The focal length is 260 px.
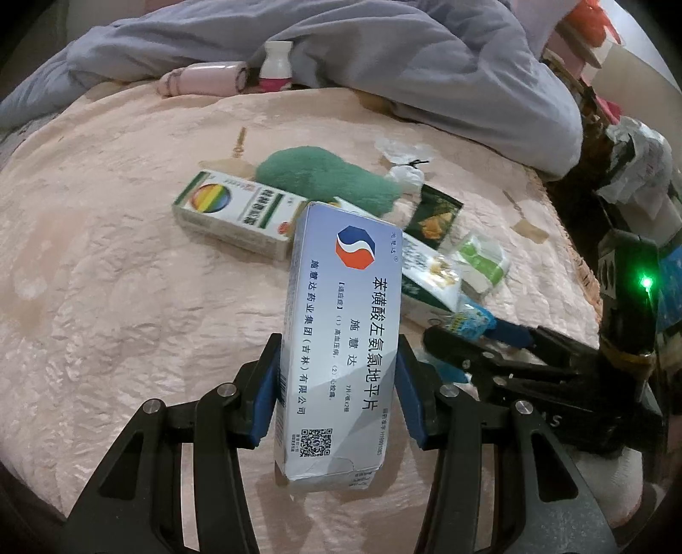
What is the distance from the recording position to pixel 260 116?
29.3 centimetres

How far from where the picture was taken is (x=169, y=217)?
195mm

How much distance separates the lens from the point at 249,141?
0.279m

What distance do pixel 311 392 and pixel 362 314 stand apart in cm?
3.5

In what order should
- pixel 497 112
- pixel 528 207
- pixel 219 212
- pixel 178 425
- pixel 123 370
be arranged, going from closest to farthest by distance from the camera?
pixel 178 425
pixel 123 370
pixel 219 212
pixel 497 112
pixel 528 207

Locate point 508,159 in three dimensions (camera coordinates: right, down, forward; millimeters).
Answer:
(282, -197, 334)

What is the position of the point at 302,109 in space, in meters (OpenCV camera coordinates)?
(-0.050, -0.239, 0.314)

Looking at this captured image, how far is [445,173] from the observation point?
316 mm

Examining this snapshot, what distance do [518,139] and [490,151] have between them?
0.183 ft

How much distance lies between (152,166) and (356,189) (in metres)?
0.224

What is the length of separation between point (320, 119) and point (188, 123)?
18.5cm

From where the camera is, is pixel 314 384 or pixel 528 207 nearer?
pixel 314 384

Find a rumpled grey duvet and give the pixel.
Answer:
[426,56]

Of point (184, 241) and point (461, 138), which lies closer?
point (184, 241)

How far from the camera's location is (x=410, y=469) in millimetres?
129

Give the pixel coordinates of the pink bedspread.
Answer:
[107,277]

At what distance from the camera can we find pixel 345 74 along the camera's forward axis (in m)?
0.308

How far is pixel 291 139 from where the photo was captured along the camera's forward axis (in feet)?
0.965

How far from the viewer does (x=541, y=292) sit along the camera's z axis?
0.234 m

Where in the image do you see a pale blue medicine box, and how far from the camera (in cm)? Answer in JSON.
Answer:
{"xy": [341, 333], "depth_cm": 9.5}
